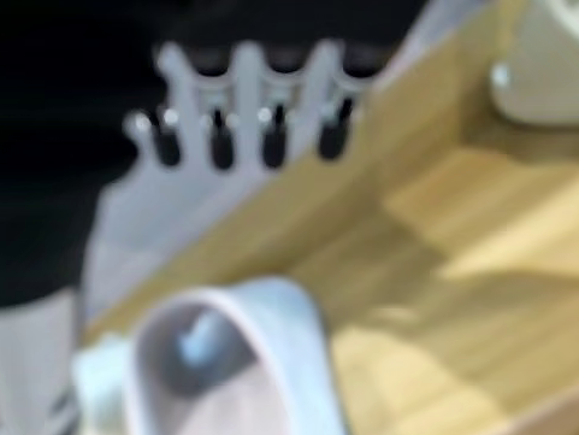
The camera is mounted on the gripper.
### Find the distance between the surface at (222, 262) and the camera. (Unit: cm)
Roughly 32.7 cm from the viewpoint.

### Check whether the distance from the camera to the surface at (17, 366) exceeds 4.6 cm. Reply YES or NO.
YES

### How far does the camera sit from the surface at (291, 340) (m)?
Roughly 0.172 m from the viewpoint.

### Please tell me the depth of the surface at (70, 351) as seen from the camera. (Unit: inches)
Around 3.3 in.

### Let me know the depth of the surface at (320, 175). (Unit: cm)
It's 30.4 cm away.

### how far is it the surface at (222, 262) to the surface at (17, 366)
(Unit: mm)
Approximately 251 mm.

